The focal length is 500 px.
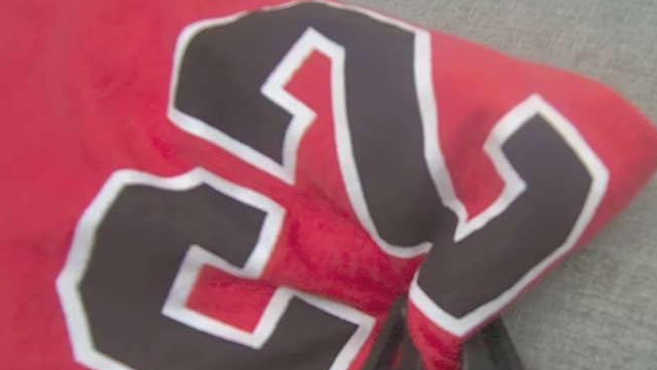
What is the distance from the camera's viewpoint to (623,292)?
0.08 metres

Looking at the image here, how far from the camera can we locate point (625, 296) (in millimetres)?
81

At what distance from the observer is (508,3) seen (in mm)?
143

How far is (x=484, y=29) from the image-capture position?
0.14 m

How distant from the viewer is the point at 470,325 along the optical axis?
0.252ft
